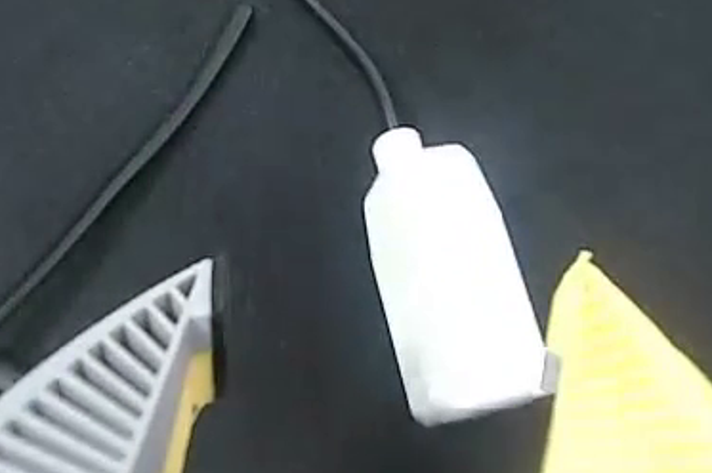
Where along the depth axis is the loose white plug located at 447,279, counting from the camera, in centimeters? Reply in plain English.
The camera is separated from the loose white plug located at 447,279 by 16.4 centimetres.
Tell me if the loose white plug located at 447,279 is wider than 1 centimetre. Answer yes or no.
yes
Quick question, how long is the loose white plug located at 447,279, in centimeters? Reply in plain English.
From one end to the other, the loose white plug located at 447,279 is roughly 5.7 centimetres.
